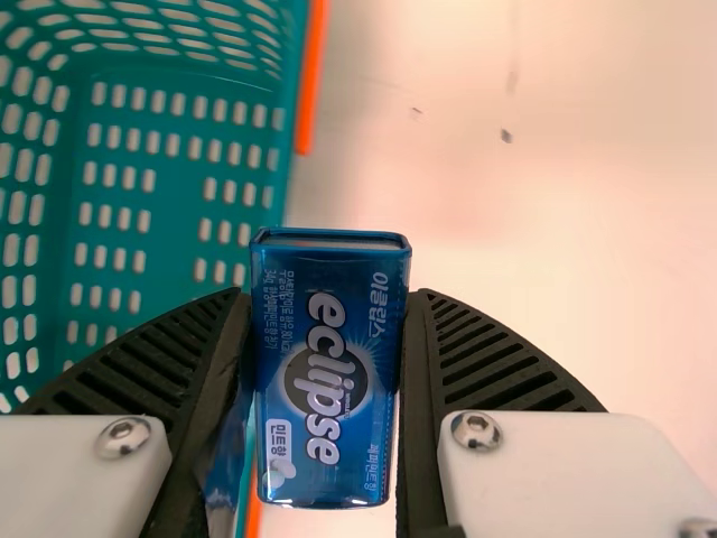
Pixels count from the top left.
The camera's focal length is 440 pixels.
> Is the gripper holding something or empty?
The gripper is holding something between its fingers.
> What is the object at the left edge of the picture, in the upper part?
A teal plastic basket with holes
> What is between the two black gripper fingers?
A blue eclipse mint container
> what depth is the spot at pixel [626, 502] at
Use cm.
5.6 centimetres
